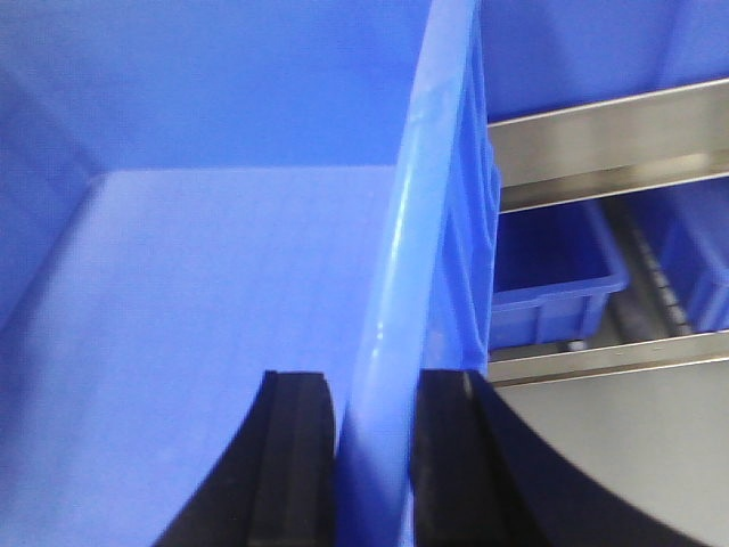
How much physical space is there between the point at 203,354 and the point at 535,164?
0.284m

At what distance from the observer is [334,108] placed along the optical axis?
31.8 centimetres

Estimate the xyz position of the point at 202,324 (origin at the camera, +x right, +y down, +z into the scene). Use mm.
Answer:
(-98, 42, 340)

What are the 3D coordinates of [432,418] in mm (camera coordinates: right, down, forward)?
(11, 27, 94)

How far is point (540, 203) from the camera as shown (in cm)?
47.3

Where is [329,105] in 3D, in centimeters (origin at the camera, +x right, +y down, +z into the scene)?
(-1.9, -8.4, 31.5)

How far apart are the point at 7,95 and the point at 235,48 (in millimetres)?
151

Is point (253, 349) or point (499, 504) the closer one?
point (499, 504)

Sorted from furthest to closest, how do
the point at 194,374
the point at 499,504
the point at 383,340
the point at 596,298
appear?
1. the point at 596,298
2. the point at 194,374
3. the point at 383,340
4. the point at 499,504

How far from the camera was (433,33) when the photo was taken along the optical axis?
0.187 meters

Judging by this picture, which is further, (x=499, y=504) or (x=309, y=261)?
(x=309, y=261)

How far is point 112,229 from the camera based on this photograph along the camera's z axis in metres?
0.393

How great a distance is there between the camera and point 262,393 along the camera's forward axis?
100 millimetres

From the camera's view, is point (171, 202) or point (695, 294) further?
point (695, 294)

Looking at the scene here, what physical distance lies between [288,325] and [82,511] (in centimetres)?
14.2

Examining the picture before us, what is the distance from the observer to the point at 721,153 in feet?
1.446

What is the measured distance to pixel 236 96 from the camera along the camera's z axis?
0.320m

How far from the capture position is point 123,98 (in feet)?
1.109

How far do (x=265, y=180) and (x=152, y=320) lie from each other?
115mm

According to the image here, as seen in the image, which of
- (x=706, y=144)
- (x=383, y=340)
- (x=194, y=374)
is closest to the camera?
(x=383, y=340)

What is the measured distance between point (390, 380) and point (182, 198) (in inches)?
12.39

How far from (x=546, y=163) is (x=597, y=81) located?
0.072 meters

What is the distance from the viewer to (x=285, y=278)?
0.341 metres
